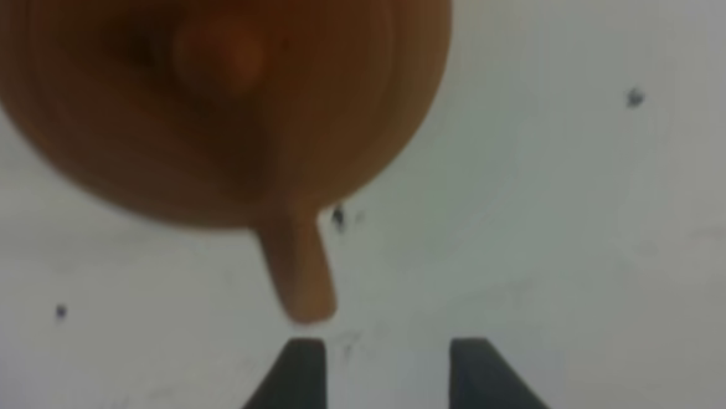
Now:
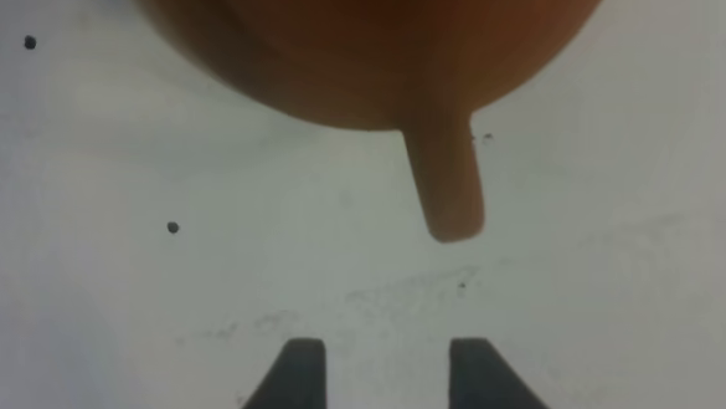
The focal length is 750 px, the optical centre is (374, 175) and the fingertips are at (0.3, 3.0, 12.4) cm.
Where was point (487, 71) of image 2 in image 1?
[322, 182]
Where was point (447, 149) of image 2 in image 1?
[292, 248]
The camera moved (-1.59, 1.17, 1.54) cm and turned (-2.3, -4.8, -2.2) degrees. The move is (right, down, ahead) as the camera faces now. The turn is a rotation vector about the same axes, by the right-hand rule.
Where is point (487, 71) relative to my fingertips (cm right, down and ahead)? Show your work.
Match in image 1: (322, 182)
Lens distortion: small
Without the rotation = (322, 182) rotated by (2.3, 4.8, 2.2) degrees = (385, 151)
Disparity in x = 385 - 487 = -102 px
Pixels from centre = 385 - 374 = 11 px
Depth = (focal length × move right - pixels from centre × move ahead) / disparity = (750 × (-1.59) - 11 × 1.54) / (-102) = (-1192.5 - 16.94) / (-102) = -1209.44 / (-102) = 11.9 cm
Right of the camera = (x - centre x) × depth / focal length = (487 - 374) × 11.9 / 750 = 1.8 cm
Down from the camera = (y - centre y) × depth / focal length = (71 - 175) × 11.9 / 750 = -1.7 cm
Offset = (right, down, depth) - fingertips = (1.8, -1.7, 11.9) - (0.3, 3.0, 12.4) = (1.5, -4.7, -0.5) cm
If I closed now, would that point be between the fingertips? no
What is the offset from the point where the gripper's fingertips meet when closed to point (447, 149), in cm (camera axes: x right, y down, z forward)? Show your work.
Match in image 1: (292, 248)
Lens distortion: small
Without the rotation = (292, 248) rotated by (2.3, 4.8, 2.2) degrees = (353, 215)
Disparity in x = 353 - 447 = -94 px
Pixels from centre = 353 - 374 = -21 px
Depth = (focal length × move right - pixels from centre × move ahead) / disparity = (750 × (-1.59) - (-21) × 1.54) / (-94) = (-1192.5 - (-32.34)) / (-94) = -1160.16 / (-94) = 12.3 cm
Right of the camera = (x - centre x) × depth / focal length = (447 - 374) × 12.3 / 750 = 1.2 cm
Down from the camera = (y - centre y) × depth / focal length = (149 - 175) × 12.3 / 750 = -0.4 cm
Offset = (right, down, depth) - fingertips = (1.2, -0.4, 12.3) - (0.3, 3.0, 12.4) = (0.9, -3.4, -0.1) cm
If I closed now, would that point be between the fingertips? no
